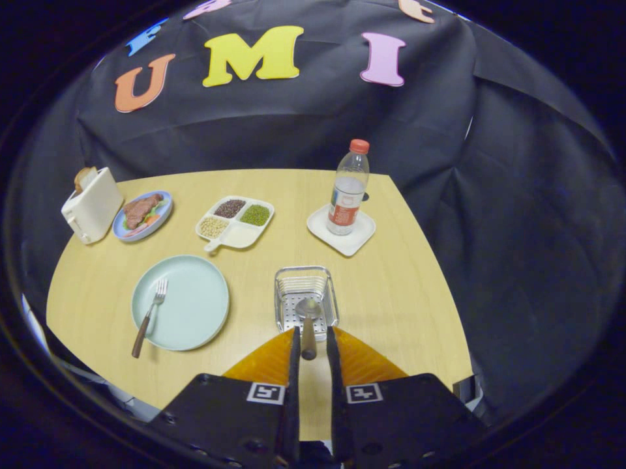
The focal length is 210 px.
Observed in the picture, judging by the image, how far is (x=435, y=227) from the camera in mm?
876

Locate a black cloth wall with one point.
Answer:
(517, 228)

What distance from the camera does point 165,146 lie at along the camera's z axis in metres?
0.604

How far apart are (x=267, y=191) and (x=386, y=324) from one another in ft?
1.553

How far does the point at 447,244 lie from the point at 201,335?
96.4 centimetres

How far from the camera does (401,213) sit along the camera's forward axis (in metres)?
0.514

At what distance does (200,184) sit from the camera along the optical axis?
583mm

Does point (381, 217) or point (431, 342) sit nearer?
point (431, 342)

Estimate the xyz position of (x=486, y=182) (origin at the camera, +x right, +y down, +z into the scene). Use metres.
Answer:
(0.634, -0.226, 0.546)

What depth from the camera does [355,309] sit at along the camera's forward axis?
32.4 cm

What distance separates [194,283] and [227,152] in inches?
22.92

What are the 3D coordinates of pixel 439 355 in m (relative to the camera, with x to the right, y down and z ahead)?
(0.217, 0.240, 0.251)

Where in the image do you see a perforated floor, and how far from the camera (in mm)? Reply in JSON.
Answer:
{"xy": [305, 296], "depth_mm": 324}

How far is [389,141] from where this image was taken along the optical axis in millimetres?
685

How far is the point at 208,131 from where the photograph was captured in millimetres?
607

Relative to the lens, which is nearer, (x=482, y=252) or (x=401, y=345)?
(x=401, y=345)

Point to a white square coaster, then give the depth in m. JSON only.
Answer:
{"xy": [354, 242], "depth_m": 0.431}

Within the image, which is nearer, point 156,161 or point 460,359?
point 460,359

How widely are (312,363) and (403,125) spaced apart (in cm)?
85.1

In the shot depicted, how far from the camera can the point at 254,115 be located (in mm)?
590
